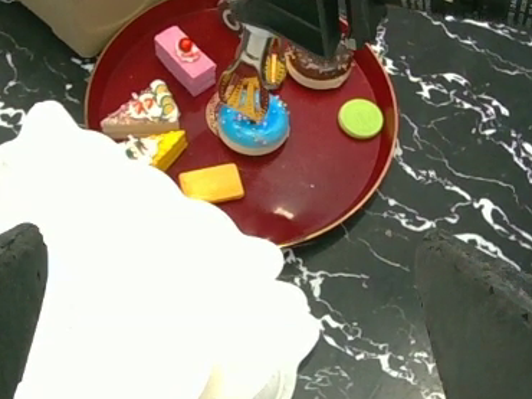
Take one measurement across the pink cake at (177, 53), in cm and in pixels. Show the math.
Physical size ~ 7.4 cm
Edges: (158, 34), (210, 86)
Size in the image = sqrt((210 - 158)**2 + (86 - 34)**2) = 74 px
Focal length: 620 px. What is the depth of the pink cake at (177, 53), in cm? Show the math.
Depth = focal length * physical size / size in the image = 620 * 7.4 / 74 = 62.0 cm
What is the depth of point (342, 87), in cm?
64.5
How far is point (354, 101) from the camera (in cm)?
63.2
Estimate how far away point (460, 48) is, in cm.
68.5
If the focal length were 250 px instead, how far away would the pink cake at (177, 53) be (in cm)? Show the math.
Depth = focal length * physical size / size in the image = 250 * 7.4 / 74 = 25.0 cm
